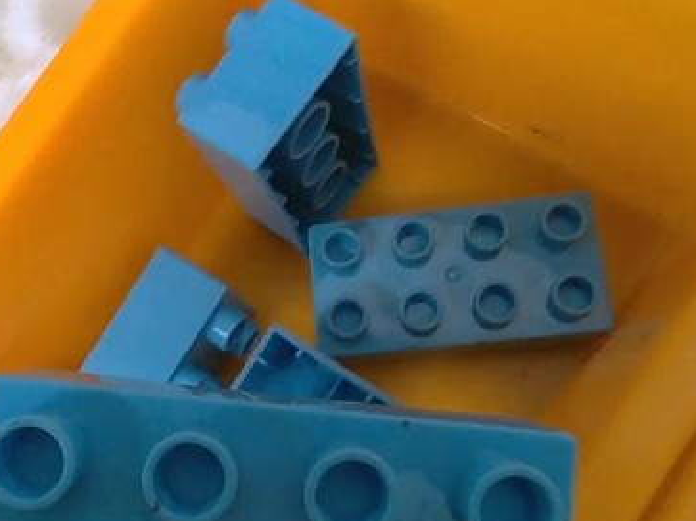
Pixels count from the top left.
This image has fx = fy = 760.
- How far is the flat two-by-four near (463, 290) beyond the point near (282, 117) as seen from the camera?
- 31mm
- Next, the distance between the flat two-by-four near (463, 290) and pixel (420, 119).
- 53mm
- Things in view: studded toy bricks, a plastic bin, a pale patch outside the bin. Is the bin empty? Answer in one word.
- No
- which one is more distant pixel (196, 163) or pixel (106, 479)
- Pixel (196, 163)
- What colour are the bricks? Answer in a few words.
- Shades of blue
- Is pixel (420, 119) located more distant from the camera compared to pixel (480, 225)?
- Yes
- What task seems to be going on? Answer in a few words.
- Probably picking or sorting pieces
